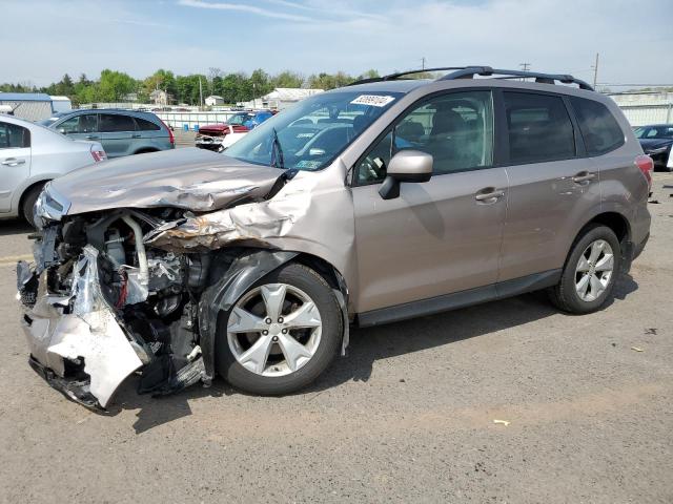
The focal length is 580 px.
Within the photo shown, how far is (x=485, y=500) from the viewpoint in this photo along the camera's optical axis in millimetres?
2646

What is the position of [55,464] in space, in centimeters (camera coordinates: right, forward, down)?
(-138, 283, 105)

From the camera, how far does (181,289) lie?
10.9 ft

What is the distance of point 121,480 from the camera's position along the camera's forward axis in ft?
8.96

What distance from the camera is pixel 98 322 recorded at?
2.96 meters

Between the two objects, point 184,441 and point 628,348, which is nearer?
point 184,441

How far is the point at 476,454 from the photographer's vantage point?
3000mm

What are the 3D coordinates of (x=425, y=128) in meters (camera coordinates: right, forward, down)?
(0.60, 3.91, -0.84)

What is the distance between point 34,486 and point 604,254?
4465 mm

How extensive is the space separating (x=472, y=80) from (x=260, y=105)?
7607 centimetres

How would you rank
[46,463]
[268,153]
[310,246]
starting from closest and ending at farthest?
1. [46,463]
2. [310,246]
3. [268,153]

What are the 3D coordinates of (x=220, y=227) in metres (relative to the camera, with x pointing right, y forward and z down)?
(-0.64, 3.15, -0.14)

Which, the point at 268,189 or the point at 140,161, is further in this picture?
the point at 140,161

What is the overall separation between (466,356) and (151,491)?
2.36 m

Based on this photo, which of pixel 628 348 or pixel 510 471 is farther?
pixel 628 348

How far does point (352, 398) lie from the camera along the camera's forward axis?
11.6 feet

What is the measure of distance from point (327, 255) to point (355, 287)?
1.03 ft

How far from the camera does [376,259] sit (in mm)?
3629

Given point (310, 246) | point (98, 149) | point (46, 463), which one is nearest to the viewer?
point (46, 463)

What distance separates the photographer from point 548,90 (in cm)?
460

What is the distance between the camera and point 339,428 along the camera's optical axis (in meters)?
3.20

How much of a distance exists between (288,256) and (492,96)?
2.05 metres

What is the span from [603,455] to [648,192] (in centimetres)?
300
